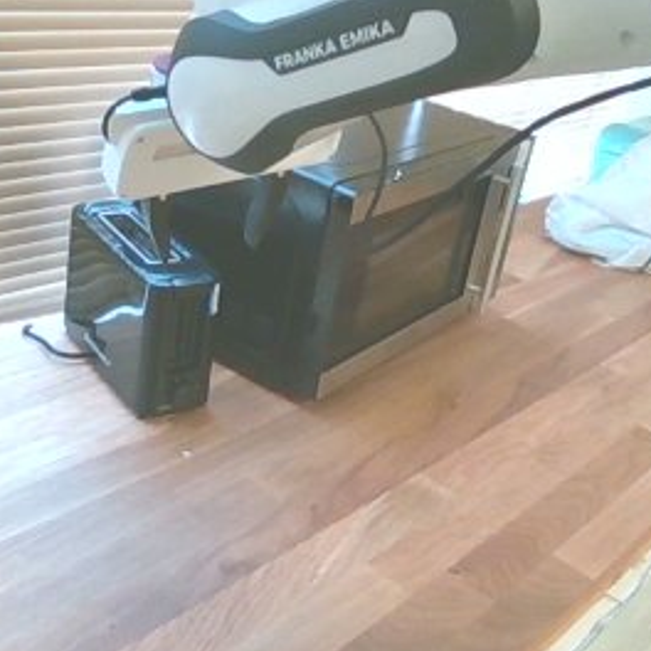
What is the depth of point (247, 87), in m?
0.557
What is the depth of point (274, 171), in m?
0.836
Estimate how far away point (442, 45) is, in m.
0.476
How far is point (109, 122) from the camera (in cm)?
72.7
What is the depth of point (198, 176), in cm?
78.9
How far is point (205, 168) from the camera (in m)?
0.786
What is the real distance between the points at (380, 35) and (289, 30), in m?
0.060
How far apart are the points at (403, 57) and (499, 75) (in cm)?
4.8
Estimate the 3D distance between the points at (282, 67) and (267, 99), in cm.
2.4
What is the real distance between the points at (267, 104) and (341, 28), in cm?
7.1
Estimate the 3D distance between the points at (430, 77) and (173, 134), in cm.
30.2
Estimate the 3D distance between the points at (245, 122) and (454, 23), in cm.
15.0
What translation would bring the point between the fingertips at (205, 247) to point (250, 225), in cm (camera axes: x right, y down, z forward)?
4.0, -2.0, 0.2
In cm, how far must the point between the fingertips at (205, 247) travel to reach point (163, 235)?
6.4
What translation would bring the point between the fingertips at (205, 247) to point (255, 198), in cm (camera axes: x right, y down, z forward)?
4.5, -4.2, -2.1
